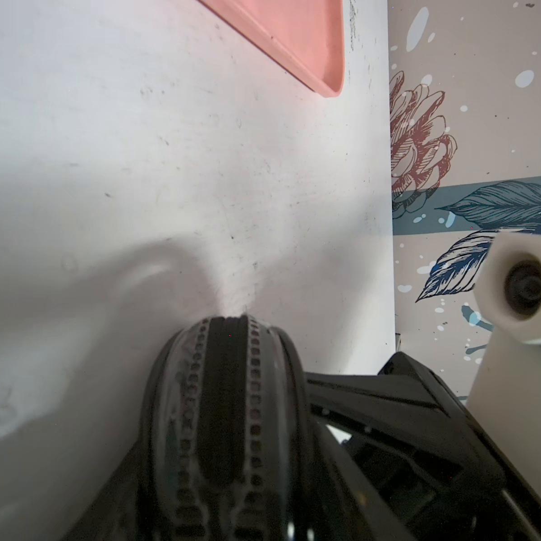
Question: sideways move needed to align with the pink tray at column 296, row 29?
Answer: 3.9 cm right

